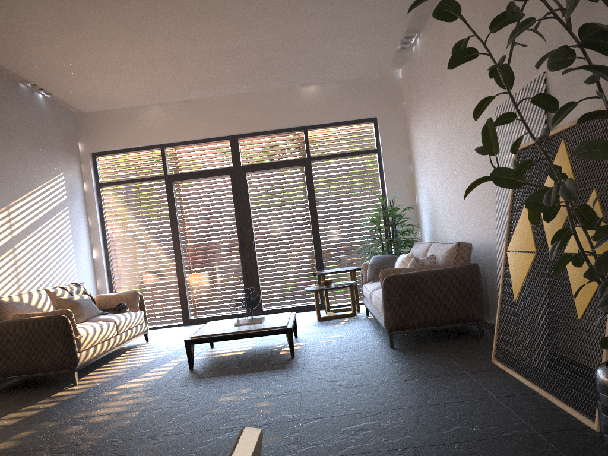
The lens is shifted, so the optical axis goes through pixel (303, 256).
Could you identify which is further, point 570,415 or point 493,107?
point 493,107

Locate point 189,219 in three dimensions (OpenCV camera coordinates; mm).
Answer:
(-1842, -602, 8428)

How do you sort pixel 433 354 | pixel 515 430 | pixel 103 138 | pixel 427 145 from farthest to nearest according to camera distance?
pixel 103 138
pixel 427 145
pixel 433 354
pixel 515 430

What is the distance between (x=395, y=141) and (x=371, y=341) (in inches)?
155

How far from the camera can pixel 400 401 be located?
11.0 feet

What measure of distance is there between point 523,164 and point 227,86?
5737mm

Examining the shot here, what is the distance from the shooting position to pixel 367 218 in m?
8.38

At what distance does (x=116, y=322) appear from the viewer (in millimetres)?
6110

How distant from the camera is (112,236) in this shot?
846 centimetres

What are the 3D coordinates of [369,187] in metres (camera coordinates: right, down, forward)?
(1.04, -1.10, 8.37)

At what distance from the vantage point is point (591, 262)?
2.75 metres

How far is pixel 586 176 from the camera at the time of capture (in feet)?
10.4

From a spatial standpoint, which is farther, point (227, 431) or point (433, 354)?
point (433, 354)

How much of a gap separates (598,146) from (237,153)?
22.6ft

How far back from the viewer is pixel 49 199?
710cm

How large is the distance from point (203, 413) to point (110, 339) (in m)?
2.72

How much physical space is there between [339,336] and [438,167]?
251 cm

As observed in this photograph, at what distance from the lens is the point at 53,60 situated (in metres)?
5.83

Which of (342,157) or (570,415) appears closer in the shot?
(570,415)

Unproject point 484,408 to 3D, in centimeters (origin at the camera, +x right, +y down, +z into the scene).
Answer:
(104, 88, 304)

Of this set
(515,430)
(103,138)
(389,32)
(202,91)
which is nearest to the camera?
(515,430)

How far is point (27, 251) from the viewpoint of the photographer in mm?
6390

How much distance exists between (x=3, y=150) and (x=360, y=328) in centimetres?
467
